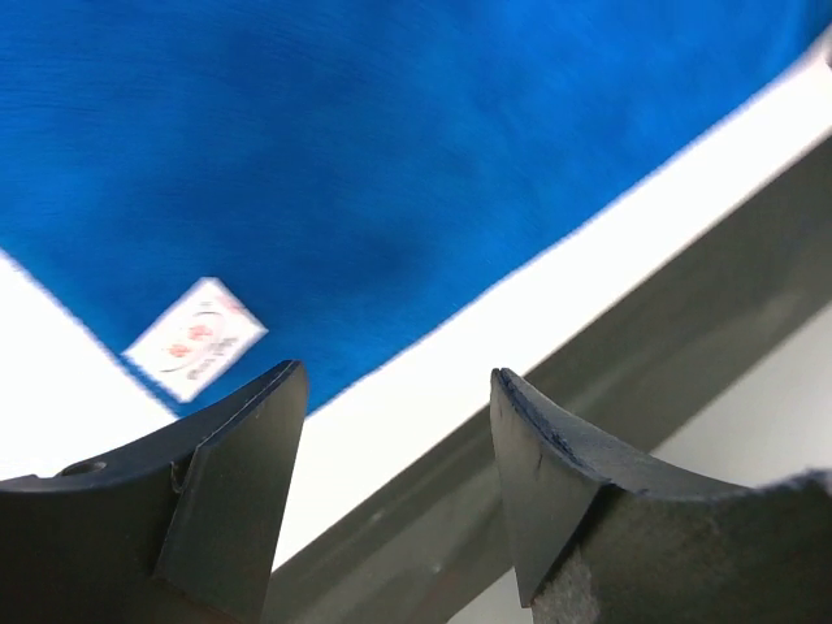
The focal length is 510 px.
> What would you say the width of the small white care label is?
38 millimeters
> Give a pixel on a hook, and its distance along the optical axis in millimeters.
not found
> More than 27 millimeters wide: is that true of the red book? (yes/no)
not in view
